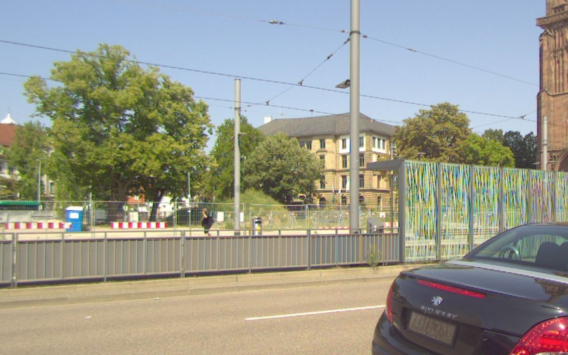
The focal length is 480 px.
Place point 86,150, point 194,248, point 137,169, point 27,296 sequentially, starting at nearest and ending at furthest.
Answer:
1. point 27,296
2. point 194,248
3. point 86,150
4. point 137,169

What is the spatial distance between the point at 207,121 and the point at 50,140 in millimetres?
18515

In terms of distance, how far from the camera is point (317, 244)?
37.5 feet

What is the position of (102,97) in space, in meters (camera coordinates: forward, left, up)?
(58.56, 19.99, 8.49)

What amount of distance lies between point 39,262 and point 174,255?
230cm

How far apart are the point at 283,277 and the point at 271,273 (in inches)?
16.6

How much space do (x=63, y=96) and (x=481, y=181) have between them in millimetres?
55624

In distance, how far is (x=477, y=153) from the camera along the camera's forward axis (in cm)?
6956

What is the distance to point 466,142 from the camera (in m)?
68.9

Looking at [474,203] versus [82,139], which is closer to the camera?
[474,203]

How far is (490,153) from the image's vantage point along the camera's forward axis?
6726 cm

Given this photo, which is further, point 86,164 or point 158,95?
point 158,95

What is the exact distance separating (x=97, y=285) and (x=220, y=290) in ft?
7.32

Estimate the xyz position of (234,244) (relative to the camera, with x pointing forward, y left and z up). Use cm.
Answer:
(1072, 105, -140)

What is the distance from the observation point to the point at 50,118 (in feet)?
184

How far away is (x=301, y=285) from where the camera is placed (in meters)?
10.2

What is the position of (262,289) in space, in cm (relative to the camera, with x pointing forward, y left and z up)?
(979, 42, -216)

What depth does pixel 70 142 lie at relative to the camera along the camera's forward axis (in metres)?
57.4

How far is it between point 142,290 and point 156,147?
5079cm

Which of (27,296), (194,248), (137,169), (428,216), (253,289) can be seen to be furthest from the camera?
(137,169)

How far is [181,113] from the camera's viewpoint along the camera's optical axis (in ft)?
225

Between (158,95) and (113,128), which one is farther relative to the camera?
(158,95)

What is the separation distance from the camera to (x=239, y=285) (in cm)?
1012
